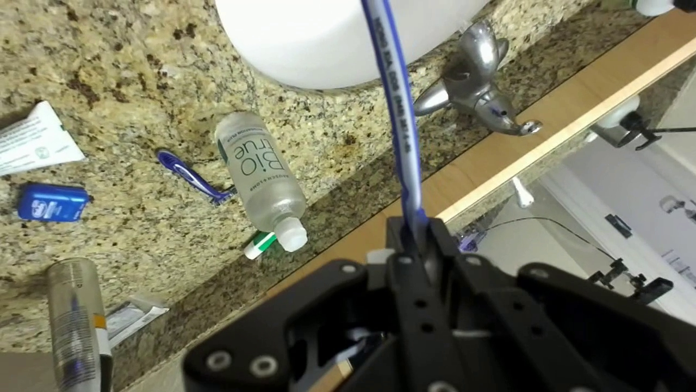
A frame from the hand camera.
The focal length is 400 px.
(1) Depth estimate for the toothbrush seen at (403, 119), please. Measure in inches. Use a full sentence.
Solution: The toothbrush seen at (403, 119) sits 5.2 inches from the camera.
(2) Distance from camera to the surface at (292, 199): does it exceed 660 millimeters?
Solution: No
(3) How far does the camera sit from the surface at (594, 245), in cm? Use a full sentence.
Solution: From the viewpoint of this photo, the surface at (594, 245) is 191.1 centimeters away.
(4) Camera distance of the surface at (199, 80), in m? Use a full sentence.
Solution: The surface at (199, 80) sits 0.382 meters from the camera.
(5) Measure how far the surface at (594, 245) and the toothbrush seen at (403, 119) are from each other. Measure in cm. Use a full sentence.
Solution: The distance separating the surface at (594, 245) and the toothbrush seen at (403, 119) is roughly 213.9 centimeters.
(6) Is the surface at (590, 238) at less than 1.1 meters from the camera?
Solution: No
